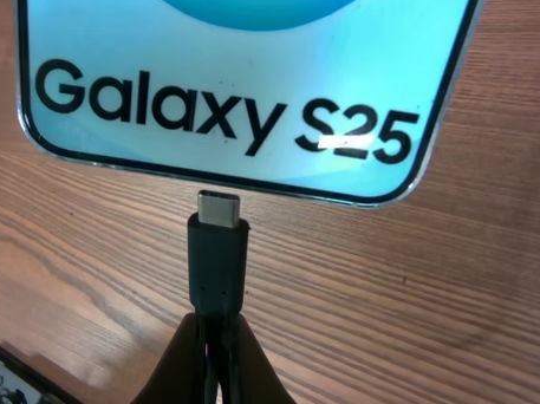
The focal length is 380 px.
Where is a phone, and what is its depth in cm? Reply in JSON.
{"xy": [259, 84], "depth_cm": 6.1}
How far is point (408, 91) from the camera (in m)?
0.06
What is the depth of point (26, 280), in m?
0.46
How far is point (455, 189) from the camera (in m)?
0.27
